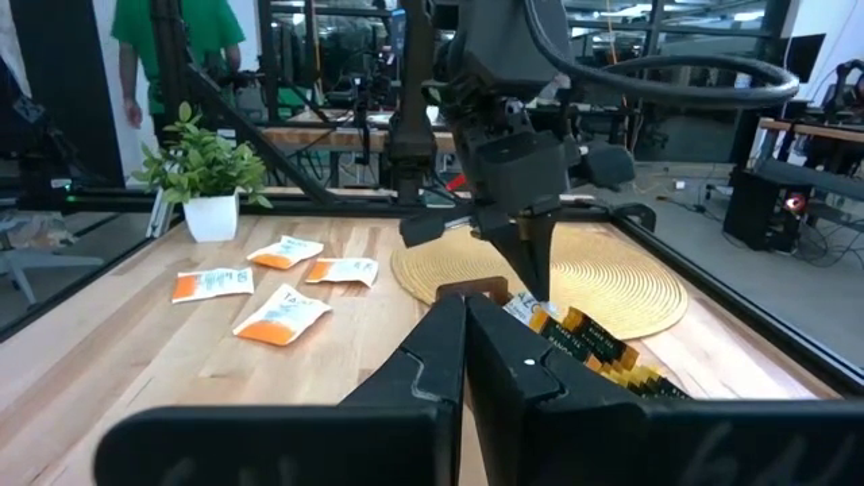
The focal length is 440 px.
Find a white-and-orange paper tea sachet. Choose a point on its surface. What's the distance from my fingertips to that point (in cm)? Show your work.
Where the fingertips would meet: at (473, 318), depth ≈ 10.9 cm
White-and-orange paper tea sachet: at (331, 269), depth ≈ 53.1 cm
Ahead = object depth - fingertip depth = 53.1 - 10.9 = 42.2 cm
Right of the fingertips ≈ -13.1 cm
Down from the fingertips ≈ 1.3 cm
Straight-line distance = sqrt(ahead^2 + right^2 + down^2) = sqrt(42.2^2 + (-13.1)^2 + 1.3^2) = 44.2 cm
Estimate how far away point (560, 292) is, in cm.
50.2
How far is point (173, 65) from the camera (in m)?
0.609
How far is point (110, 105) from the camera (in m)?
2.624
